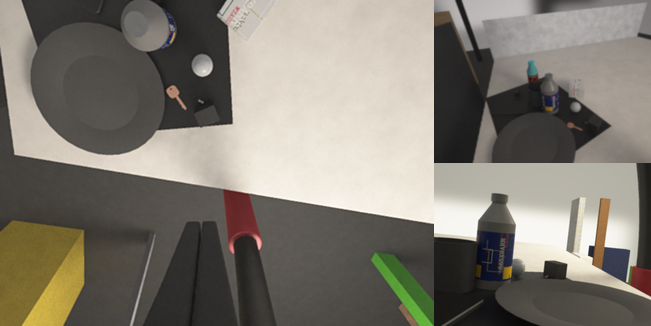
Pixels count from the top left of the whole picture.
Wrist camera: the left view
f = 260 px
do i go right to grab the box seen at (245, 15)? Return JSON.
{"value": true}
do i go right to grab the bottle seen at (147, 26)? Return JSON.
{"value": false}
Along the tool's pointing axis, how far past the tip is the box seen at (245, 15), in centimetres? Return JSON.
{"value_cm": 42}
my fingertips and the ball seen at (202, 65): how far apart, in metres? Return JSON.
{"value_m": 0.42}
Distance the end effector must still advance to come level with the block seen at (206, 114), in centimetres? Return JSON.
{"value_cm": 42}
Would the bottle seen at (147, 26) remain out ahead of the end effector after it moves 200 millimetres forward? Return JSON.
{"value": true}
